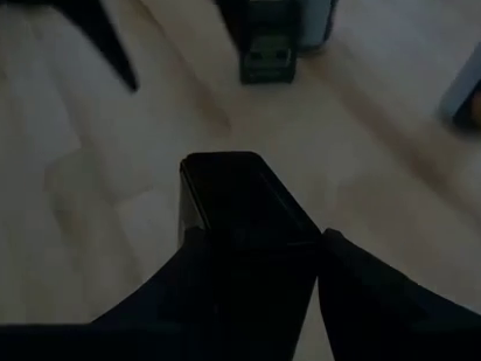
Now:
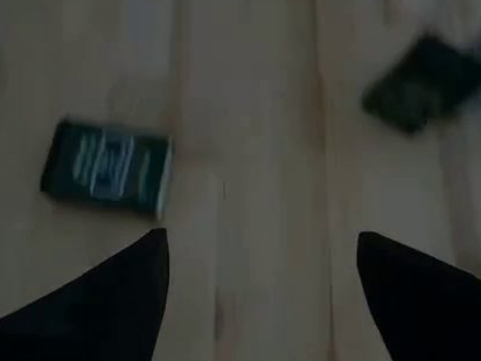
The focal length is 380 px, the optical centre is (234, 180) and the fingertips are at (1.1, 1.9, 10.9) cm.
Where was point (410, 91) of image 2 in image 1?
[259, 44]
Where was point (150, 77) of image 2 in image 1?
[66, 155]
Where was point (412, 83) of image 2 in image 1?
[256, 36]
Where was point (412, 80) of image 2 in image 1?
[254, 34]
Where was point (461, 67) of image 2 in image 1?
[286, 9]
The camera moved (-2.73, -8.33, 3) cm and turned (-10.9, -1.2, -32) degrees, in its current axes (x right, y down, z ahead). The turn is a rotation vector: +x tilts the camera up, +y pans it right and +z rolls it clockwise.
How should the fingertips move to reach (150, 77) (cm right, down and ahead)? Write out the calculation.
Match in image 1: (66, 155)
Lens distortion: small
With the camera's turn undone = (66, 155) rotated by (10.9, 1.2, 32) degrees = (127, -4)
Shift in y = -4 − 77 = -81 px
Pixels from centre = -4 − 180 = -184 px
Depth = (focal length × move down − pixels from centre × move ahead) ÷ shift = (380 × (-8.33) − (-184) × 3) ÷ (-81) = (-3165.4 − (-552)) ÷ (-81) = -2613.4 ÷ (-81) = 32.3 cm
Right of the camera = (x − centre x) × depth ÷ focal length = (150 − 234) × 32.3 ÷ 380 = -7.1 cm
Down from the camera = (y − centre y) × depth ÷ focal length = (77 − 180) × 32.3 ÷ 380 = -8.8 cm
Offset = (right, down, depth) − fingertips = (-7.1, -8.8, 32.3) − (1.1, 1.9, 10.9) = (-8.2, -10.7, 21.4) cm
Between the fingers? no
